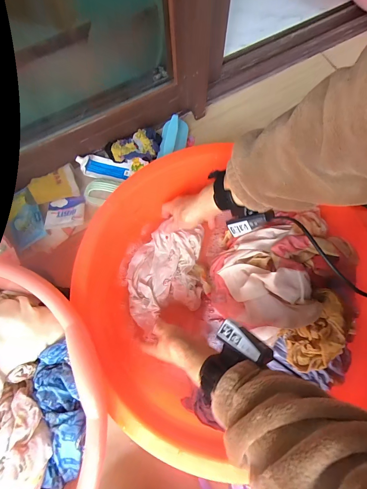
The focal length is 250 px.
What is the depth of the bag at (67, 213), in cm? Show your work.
Opposite edges: (46, 214), (84, 214)
Real span ≈ 8.0 cm
Span in pixels = 84 - 46 = 38 px
Depth = focal length × real span / span in pixels = 250 × 8.0 / 38 = 52.6 cm
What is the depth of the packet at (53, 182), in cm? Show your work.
Opposite edges: (31, 195), (74, 177)
Real span ≈ 9.9 cm
Span in pixels = √((74 - 31)² + (195 - 177)²) = 47 px
Depth = focal length × real span / span in pixels = 250 × 9.9 / 47 = 52.7 cm
